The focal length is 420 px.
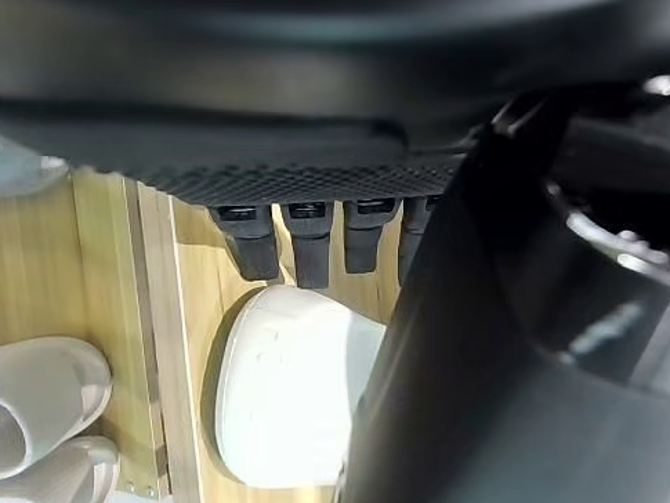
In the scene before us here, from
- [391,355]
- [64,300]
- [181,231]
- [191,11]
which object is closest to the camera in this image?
[191,11]

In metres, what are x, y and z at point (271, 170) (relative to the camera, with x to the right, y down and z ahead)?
(-0.011, -0.015, 0.075)

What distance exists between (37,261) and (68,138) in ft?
1.551

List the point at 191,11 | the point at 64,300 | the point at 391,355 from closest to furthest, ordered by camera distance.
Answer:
1. the point at 191,11
2. the point at 391,355
3. the point at 64,300

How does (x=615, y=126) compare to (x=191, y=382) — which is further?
(x=191, y=382)

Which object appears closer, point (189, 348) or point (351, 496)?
point (351, 496)

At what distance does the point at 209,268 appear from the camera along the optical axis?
0.160 meters

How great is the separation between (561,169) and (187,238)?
13.1 centimetres

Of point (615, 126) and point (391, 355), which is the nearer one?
point (615, 126)

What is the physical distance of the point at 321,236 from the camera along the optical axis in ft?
0.464

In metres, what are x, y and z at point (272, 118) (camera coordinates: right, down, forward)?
(-0.009, -0.018, 0.057)

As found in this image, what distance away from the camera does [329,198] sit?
0.093 meters

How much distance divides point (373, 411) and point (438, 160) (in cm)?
4.5

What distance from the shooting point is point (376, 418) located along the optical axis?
7.3 centimetres

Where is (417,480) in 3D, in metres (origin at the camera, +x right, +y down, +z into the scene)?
(0.013, 0.035, 0.066)

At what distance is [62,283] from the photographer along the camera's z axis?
0.465 m

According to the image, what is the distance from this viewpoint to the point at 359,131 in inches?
2.37

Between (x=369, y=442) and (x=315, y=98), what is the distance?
5.8 cm

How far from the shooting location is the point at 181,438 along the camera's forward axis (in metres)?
0.156

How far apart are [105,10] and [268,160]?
0.032 m

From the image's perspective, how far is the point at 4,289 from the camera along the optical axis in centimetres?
41.6

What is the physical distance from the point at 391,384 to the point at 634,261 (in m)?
0.039

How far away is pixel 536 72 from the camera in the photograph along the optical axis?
49 millimetres
